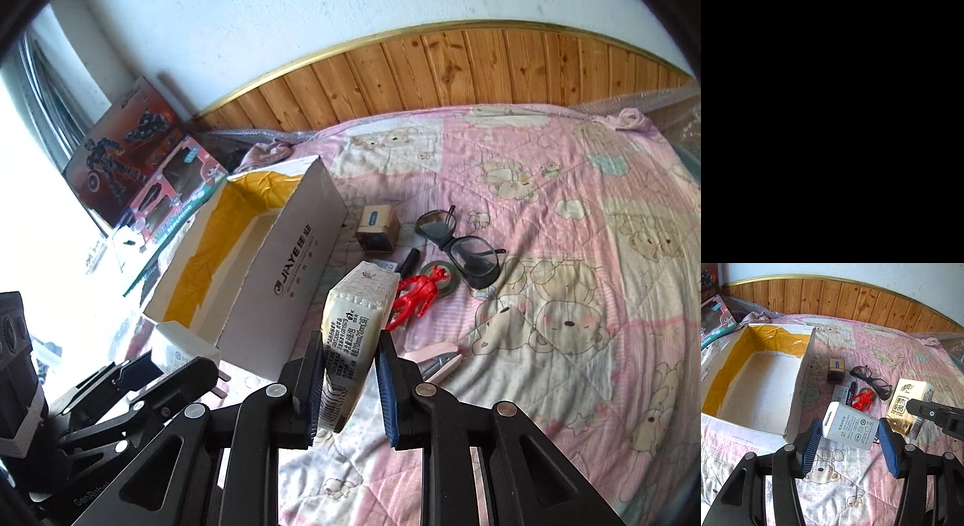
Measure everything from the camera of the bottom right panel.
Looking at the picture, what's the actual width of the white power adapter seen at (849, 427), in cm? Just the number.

2.9

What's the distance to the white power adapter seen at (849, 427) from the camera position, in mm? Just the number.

104

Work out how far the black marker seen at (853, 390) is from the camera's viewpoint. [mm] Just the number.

386

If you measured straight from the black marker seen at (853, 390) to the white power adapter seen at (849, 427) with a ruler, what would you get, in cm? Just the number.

28.2

